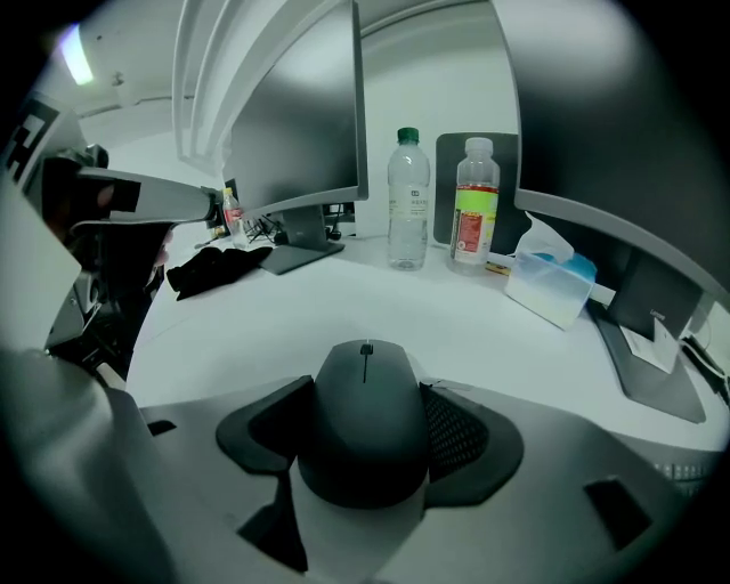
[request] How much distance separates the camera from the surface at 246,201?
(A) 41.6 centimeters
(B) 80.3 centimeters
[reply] A
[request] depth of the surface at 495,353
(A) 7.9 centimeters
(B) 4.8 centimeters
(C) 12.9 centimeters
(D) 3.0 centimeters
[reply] C
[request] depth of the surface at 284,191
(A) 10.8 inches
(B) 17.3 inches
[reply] A
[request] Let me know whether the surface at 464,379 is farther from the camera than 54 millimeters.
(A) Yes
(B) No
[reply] A
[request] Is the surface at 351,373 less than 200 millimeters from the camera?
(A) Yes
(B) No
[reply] A
